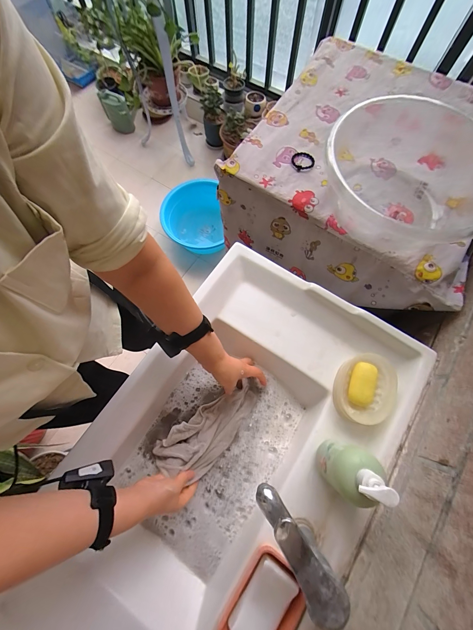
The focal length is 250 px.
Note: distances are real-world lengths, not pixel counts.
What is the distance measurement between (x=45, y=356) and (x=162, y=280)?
15.4 cm

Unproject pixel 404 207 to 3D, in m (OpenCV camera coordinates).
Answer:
(0.360, -0.231, 0.537)

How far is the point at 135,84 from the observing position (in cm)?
134.7

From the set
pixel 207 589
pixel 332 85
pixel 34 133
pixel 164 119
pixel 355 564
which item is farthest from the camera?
pixel 164 119

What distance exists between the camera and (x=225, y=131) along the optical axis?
139.9 centimetres

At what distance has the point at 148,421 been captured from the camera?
53.8 cm

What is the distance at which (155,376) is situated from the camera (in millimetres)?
526

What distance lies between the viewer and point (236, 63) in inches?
55.36

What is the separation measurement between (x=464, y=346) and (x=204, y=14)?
1.918m

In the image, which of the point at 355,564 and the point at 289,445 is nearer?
the point at 355,564

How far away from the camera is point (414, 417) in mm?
437

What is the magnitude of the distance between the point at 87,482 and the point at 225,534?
0.971 ft

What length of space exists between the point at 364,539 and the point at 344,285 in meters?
0.465

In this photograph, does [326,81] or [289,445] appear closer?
[289,445]

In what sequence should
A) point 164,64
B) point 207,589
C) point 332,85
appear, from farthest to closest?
point 164,64
point 332,85
point 207,589

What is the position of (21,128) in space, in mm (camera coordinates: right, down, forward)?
(-141, -123, 165)

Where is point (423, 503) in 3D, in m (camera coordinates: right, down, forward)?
(0.246, 0.249, 0.330)

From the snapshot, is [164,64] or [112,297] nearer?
[112,297]

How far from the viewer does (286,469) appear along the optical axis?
508 mm

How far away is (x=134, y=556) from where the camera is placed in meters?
0.453

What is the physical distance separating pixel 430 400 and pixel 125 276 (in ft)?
1.713

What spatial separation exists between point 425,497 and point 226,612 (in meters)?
0.337

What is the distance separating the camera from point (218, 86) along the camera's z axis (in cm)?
152.8
